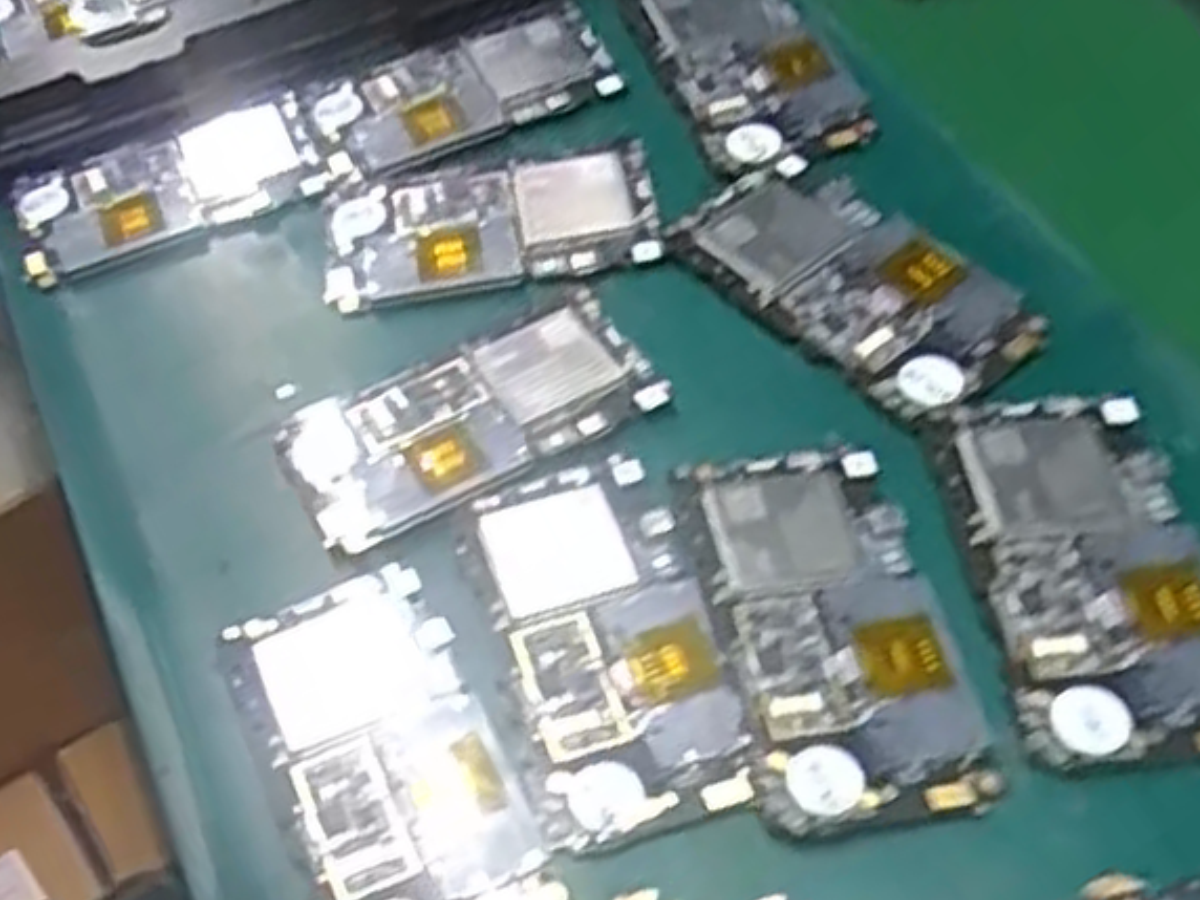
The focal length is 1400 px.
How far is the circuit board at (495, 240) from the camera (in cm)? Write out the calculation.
Endpoints: (327, 258), (658, 205)
Real size ≈ 12.8 cm
Size in the image = √((658 - 327)² + (258 - 205)²) = 335 px
Depth = focal length × real size / size in the image = 1400 × 12.8 / 335 = 53.5 cm
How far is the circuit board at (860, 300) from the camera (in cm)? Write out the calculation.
Endpoints: (724, 193), (998, 384)
Real size ≈ 11.8 cm
Size in the image = √((998 - 724)² + (384 - 193)²) = 334 px
Depth = focal length × real size / size in the image = 1400 × 11.8 / 334 = 49.5 cm
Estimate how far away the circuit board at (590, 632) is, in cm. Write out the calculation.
Endpoints: (551, 474), (665, 830)
Real size ≈ 11.3 cm
Size in the image = √((665 - 551)² + (830 - 474)²) = 374 px
Depth = focal length × real size / size in the image = 1400 × 11.3 / 374 = 42.3 cm
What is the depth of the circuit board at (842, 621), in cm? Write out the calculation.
Endpoints: (790, 453), (889, 829)
Real size ≈ 11.5 cm
Size in the image = √((889 - 790)² + (829 - 453)²) = 389 px
Depth = focal length × real size / size in the image = 1400 × 11.5 / 389 = 41.4 cm
